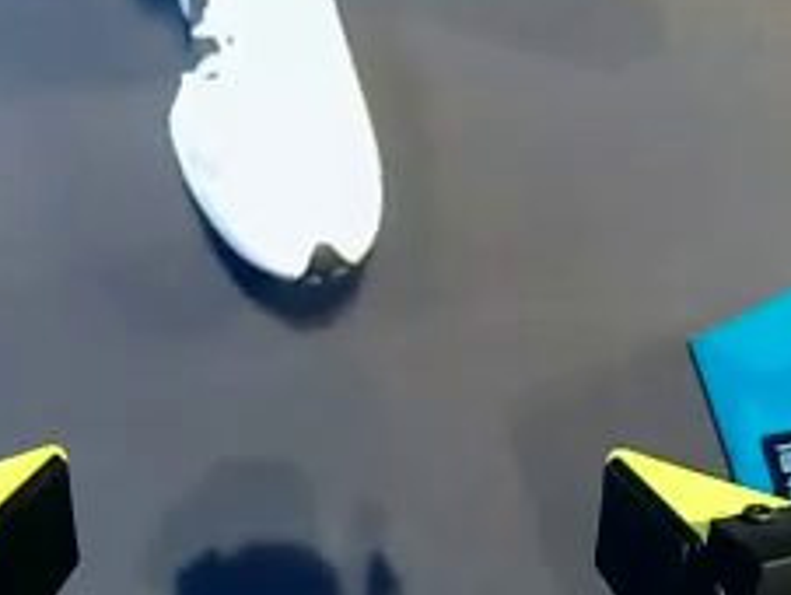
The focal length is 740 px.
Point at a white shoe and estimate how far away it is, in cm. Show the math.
Pixel: (274, 141)
Endpoints: (188, 75), (340, 31)
Size in the image = √((340 - 188)² + (75 - 31)²) = 158 px
Physical size ≈ 8.5 cm
Depth = focal length × physical size / size in the image = 740 × 8.5 / 158 = 39.8 cm
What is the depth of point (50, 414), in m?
0.40
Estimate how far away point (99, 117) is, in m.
0.48
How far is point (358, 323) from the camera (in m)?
0.45
